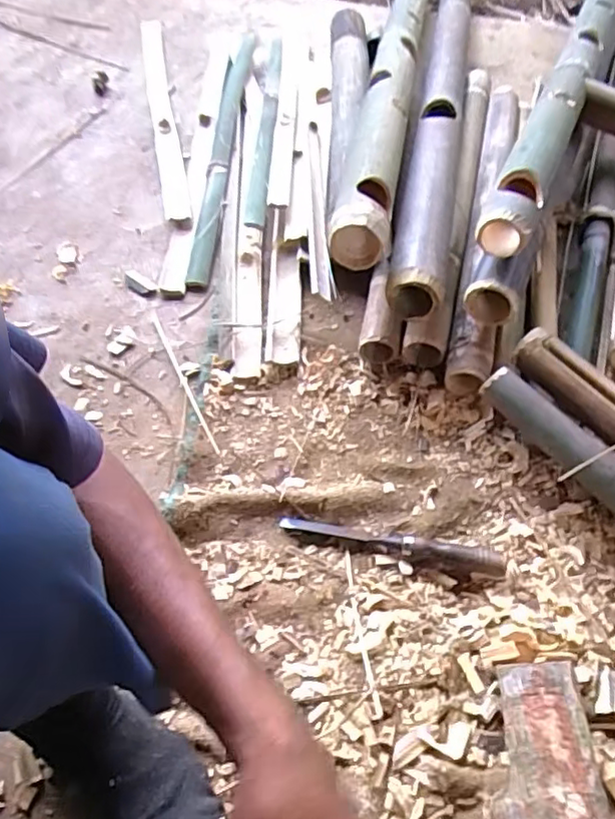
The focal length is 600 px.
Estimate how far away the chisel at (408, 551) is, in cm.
66.1
